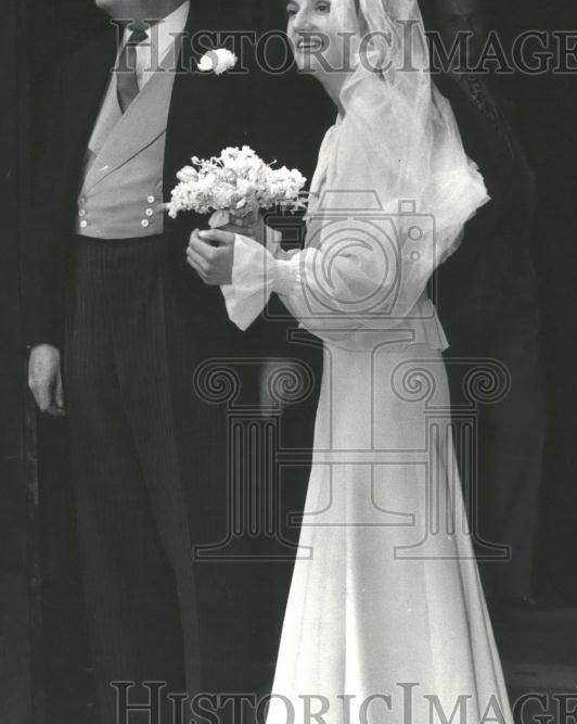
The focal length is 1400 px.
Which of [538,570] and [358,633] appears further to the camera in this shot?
[538,570]

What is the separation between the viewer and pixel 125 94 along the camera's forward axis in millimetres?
3957

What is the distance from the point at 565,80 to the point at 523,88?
0.13m

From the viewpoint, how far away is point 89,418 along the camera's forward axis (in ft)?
13.1

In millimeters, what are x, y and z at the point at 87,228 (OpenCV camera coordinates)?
(-565, -375, 3921)

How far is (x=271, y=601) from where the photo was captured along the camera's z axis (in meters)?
4.42

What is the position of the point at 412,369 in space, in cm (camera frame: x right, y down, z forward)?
(32, 2, 360)

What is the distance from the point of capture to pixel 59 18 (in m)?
4.30

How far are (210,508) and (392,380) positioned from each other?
2.31 feet

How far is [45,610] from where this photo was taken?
14.7ft

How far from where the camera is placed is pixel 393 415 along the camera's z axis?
3.59m

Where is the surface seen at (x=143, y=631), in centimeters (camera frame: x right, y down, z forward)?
(-42, 78, 403)

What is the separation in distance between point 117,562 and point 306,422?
701mm

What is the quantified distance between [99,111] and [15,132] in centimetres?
44

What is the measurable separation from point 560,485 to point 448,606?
0.91 meters

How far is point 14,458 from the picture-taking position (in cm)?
437

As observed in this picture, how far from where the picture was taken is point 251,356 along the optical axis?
3.96m

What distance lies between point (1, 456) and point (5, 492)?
0.38 feet

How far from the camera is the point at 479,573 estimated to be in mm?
4205

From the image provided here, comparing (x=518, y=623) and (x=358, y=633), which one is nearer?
(x=358, y=633)

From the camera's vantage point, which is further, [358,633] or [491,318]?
[491,318]
